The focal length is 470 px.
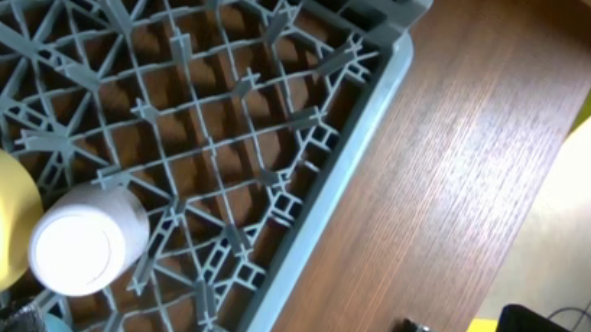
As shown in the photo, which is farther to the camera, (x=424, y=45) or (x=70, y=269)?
(x=424, y=45)

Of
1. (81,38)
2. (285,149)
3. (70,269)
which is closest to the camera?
(70,269)

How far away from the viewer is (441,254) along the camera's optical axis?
1.479ft

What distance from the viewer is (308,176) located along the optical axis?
408 mm

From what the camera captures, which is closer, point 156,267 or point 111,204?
point 111,204

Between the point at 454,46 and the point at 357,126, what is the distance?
13.3 centimetres

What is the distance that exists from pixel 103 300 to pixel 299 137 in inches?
8.35

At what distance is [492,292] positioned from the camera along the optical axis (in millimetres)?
1370

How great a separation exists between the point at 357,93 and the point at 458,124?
10.7cm

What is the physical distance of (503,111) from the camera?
18.00 inches

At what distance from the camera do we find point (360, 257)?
434 mm

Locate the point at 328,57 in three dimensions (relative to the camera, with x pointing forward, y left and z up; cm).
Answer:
(38.3, -2.7, 8.9)

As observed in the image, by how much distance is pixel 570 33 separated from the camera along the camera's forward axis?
46.8cm

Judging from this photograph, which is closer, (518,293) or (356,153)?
(356,153)

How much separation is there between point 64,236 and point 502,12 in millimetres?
423

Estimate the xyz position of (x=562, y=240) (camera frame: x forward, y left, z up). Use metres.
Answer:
(1.410, -0.776, -0.216)

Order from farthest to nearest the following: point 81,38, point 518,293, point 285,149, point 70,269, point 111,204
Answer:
point 518,293
point 285,149
point 81,38
point 111,204
point 70,269

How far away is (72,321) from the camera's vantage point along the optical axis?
0.375m

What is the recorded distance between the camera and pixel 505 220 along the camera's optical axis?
0.464 metres

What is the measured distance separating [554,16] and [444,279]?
10.84 inches

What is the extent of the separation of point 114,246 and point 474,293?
13.40 inches

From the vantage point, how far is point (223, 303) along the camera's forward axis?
0.397 m

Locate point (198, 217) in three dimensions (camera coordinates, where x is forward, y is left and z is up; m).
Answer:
(0.390, 0.081, -0.043)
